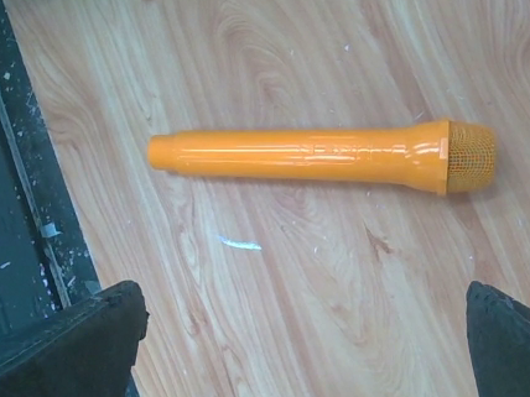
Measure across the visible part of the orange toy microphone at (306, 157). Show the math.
Actual size ~ 23.2 cm
Edge pixels: (149, 157), (494, 157)
Size in the image = 494 - 149 = 345 px
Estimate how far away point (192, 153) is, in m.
0.366
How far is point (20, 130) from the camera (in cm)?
42.0
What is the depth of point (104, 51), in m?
0.409
